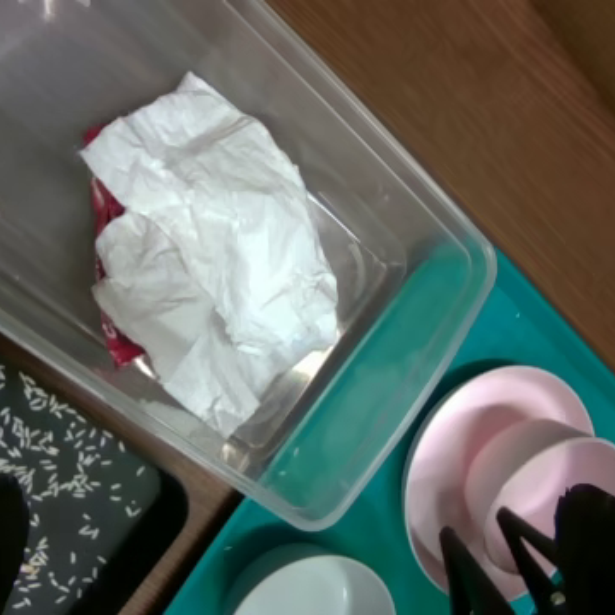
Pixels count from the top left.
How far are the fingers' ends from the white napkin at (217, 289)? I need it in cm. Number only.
22

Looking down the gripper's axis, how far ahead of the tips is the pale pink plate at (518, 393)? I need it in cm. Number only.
29

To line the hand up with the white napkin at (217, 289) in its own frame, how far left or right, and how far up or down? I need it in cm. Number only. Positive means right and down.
[-4, 5]

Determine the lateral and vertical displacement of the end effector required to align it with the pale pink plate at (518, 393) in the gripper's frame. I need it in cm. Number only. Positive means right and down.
[18, 18]

